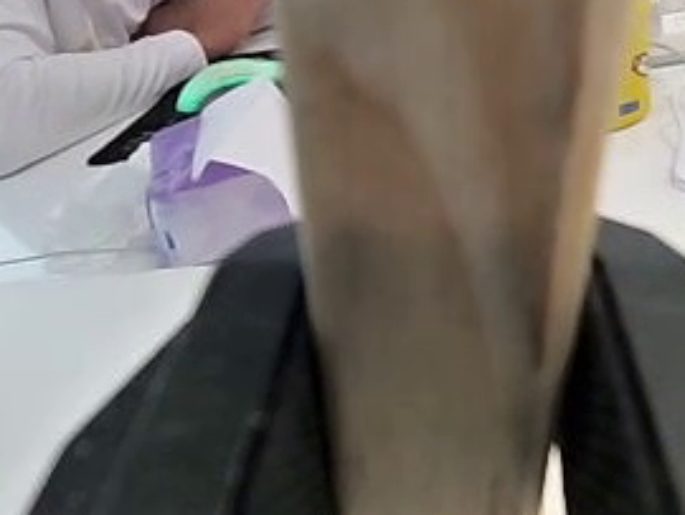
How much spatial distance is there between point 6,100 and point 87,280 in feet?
1.03

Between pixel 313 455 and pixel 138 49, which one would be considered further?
pixel 138 49

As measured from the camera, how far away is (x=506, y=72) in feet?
0.18

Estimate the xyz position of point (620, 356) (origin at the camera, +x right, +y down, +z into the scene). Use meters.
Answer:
(0.022, 0.008, 0.061)

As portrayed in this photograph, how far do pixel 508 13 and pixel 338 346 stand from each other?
0.107 ft

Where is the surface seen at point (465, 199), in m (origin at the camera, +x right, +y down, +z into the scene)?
(0.010, -0.005, 0.060)

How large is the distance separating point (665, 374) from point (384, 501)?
0.04m

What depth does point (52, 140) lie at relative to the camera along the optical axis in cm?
80.4

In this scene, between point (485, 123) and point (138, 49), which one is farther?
point (138, 49)

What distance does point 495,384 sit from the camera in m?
0.07

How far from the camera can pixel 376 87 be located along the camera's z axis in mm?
57

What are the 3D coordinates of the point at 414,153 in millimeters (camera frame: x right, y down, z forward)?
(6, -8, 59)

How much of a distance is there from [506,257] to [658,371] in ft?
0.05

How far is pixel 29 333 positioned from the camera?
0.52 metres

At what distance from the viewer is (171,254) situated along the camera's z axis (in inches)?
21.36

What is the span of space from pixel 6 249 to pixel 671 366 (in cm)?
65.6

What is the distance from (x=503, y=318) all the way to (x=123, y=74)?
2.731ft

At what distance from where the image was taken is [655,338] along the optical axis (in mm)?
61

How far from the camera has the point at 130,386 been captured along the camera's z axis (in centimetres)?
6.6

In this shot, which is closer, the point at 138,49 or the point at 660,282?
the point at 660,282

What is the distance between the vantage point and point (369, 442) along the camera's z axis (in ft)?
0.25
